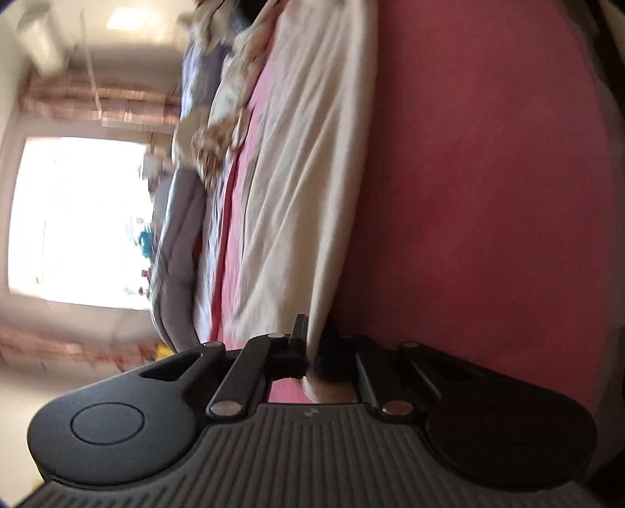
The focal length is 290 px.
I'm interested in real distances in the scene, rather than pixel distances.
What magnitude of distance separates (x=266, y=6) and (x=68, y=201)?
309.8cm

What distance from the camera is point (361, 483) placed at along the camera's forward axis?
0.040 meters

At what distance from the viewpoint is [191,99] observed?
1.012m

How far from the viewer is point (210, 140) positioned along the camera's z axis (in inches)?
28.38

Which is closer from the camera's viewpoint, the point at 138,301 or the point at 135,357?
the point at 135,357

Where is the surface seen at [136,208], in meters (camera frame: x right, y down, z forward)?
(-1.894, -0.505, 2.688)

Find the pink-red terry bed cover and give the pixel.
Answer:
[476, 195]

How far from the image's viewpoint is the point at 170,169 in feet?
7.479

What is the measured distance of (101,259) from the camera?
2.533 metres

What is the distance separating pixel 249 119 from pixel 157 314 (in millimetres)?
835

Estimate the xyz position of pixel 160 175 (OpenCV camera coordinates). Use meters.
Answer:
(-1.366, -0.711, 2.290)

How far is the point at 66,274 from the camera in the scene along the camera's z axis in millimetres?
2316

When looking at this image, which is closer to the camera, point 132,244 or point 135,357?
point 135,357

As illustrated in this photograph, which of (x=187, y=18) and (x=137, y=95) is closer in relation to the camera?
(x=187, y=18)

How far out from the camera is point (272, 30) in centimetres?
54.2

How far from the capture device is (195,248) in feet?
3.324

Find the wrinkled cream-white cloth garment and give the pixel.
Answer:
[289, 187]

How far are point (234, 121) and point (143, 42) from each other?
80.87 inches

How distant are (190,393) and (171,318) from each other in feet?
3.446
